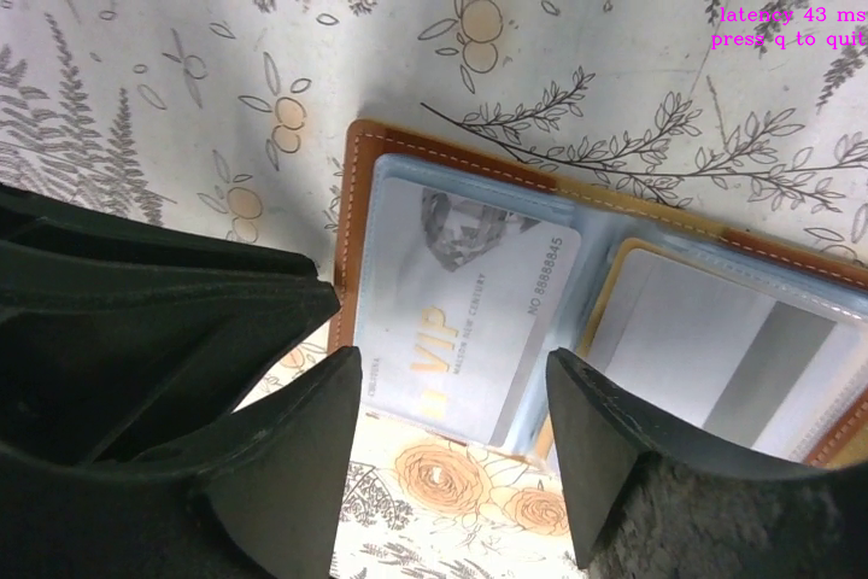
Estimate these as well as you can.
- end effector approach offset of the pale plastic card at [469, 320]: 1 cm
